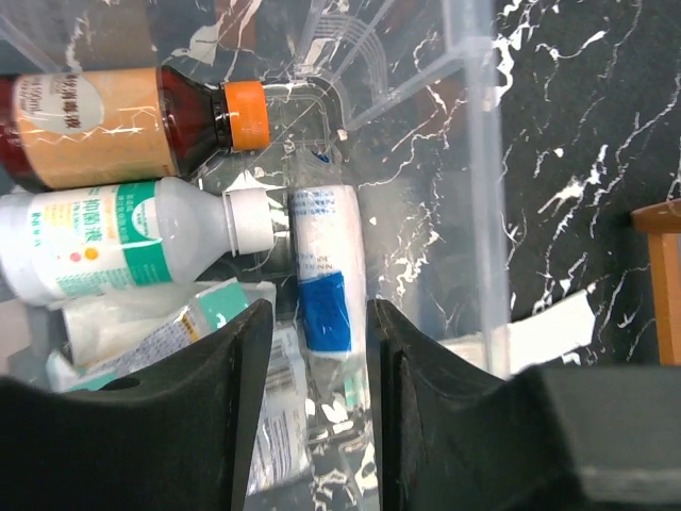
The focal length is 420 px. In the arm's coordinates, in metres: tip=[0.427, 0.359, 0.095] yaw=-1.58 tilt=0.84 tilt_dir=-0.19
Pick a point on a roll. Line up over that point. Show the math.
Roll: at (325, 266)
Spot straight below the gripper: (300, 289)
Gap right in the picture: about 0.011 m
Gap up in the picture: about 0.011 m
Picture right, in the arm's axes = (cos(yaw), sin(yaw)) = (cos(-1.58), sin(-1.58)) = (-0.009, -1.000)
Picture up, in the arm's axes = (-sin(yaw), cos(yaw)) = (1.000, -0.009)
Move = gap right * picture right + gap up * picture up = 0.011 * (-0.009, -1.000) + 0.011 * (1.000, -0.009) = (0.011, -0.011) m
Goal = tip + move = (0.427, 0.359) + (0.011, -0.011) = (0.438, 0.348) m
Length of the move = sqrt(0.011^2 + (-0.011)^2) = 0.016 m
Already lined up (within 0.02 m)? 0.016 < 0.02, so yes
